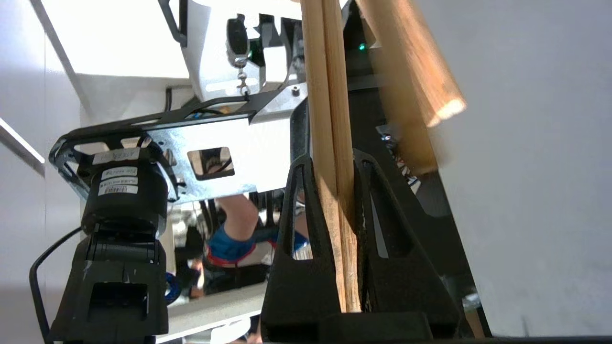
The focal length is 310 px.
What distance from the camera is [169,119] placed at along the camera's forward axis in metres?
0.36

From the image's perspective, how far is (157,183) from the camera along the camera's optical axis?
0.37 metres

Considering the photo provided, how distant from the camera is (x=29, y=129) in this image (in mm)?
584

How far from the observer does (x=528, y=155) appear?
0.15 meters

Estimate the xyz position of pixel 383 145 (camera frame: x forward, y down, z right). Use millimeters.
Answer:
(352, -36, 89)

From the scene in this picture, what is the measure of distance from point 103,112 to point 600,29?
1398mm

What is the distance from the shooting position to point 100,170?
13.96 inches

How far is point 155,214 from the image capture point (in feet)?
1.15

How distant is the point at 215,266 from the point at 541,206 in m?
1.53

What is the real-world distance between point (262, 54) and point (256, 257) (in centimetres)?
105.9

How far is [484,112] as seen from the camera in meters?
0.17

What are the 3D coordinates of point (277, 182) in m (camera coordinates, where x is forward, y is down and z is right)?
(0.464, 0.008, -0.042)

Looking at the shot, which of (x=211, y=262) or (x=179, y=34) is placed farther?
(x=211, y=262)

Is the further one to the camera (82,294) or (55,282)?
(55,282)

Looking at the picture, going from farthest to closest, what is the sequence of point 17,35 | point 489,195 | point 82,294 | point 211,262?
point 211,262
point 17,35
point 82,294
point 489,195

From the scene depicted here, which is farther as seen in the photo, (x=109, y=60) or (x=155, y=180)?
(x=109, y=60)

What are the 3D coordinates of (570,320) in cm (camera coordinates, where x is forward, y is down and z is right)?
(13.5, 6.4, 11.8)

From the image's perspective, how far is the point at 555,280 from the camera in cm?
14.0

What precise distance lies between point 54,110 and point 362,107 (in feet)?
2.53

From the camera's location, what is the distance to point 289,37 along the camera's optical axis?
2.335 ft

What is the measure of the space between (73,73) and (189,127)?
890 millimetres

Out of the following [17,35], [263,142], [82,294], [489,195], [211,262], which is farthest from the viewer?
[211,262]

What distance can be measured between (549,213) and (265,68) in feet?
2.72
